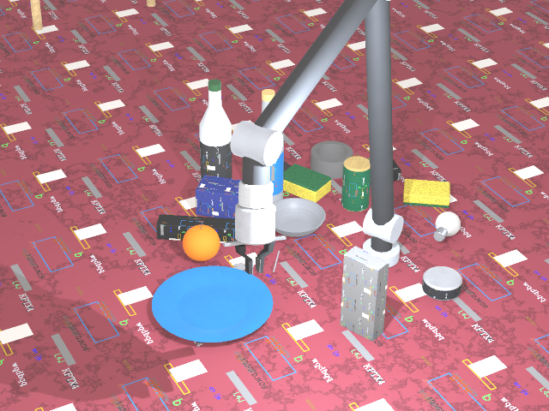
In terms of distance to the camera, which is greater: the bottle @ column 215, row 136 or the spot at pixel column 354, row 105? Reply in plain English.
Answer: Ranking the bottle @ column 215, row 136 and the spot at pixel column 354, row 105 by depth, the farther comes out as the spot at pixel column 354, row 105.
For the log: distance between the box @ column 183, row 223 and the bottle @ column 215, row 136? (in m) Reply in plain English.
Answer: Going straight from the box @ column 183, row 223 to the bottle @ column 215, row 136 covers 0.22 m.
Could you tell me how far apart the sponge @ column 426, row 193 and the spot at pixel column 383, row 318 really are? (in m) Reply in plain English.
Answer: The distance separating the sponge @ column 426, row 193 and the spot at pixel column 383, row 318 is roughly 0.51 m.
